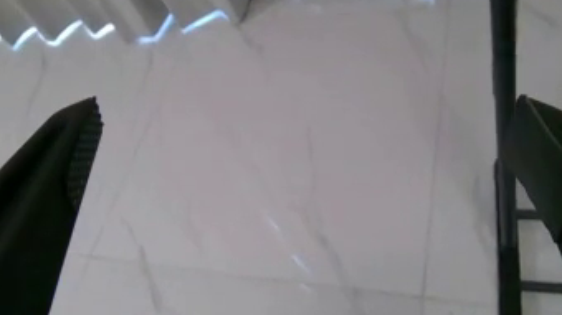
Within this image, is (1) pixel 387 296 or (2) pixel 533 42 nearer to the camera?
(1) pixel 387 296

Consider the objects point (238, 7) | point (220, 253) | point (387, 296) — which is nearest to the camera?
point (387, 296)

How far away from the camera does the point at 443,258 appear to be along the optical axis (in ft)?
3.504

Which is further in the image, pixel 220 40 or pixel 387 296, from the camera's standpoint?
pixel 220 40

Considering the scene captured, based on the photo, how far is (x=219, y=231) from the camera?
1.246 meters

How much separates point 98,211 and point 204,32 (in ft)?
2.095

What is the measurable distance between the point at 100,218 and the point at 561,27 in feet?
3.999

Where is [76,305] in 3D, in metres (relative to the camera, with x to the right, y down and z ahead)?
(-0.473, 0.345, 1.243)

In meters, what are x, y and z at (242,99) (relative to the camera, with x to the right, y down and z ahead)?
(-0.105, -0.156, 1.451)

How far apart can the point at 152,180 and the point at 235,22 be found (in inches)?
22.17

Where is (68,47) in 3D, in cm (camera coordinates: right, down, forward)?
(-73.9, -38.5, 182.5)

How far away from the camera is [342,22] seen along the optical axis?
149.1 centimetres

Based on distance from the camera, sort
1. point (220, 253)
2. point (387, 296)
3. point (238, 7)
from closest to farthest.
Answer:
point (387, 296)
point (220, 253)
point (238, 7)

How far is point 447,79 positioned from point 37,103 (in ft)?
4.125

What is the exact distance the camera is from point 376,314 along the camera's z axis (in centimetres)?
104.9

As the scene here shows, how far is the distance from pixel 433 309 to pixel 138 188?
775mm

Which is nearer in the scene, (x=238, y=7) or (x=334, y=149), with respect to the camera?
(x=334, y=149)

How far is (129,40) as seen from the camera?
1736 mm

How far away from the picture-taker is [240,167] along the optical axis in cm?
132.8

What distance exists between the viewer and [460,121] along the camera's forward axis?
4.027ft

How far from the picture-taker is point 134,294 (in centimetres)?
121.9

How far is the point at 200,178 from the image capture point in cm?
134.3

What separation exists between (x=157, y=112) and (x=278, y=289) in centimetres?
65.8
